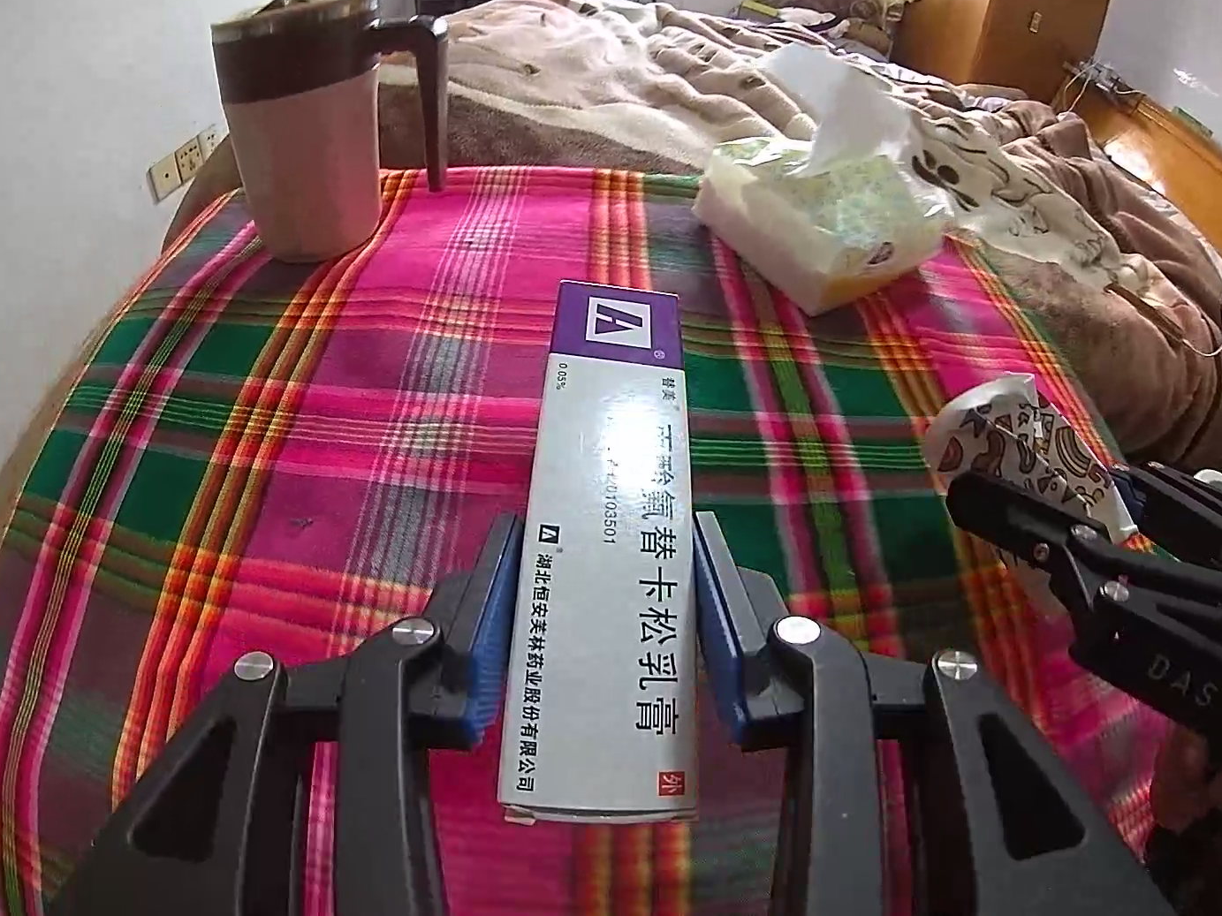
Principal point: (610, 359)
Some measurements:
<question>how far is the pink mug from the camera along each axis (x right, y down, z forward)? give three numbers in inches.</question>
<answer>(-5.4, -5.6, 7.0)</answer>
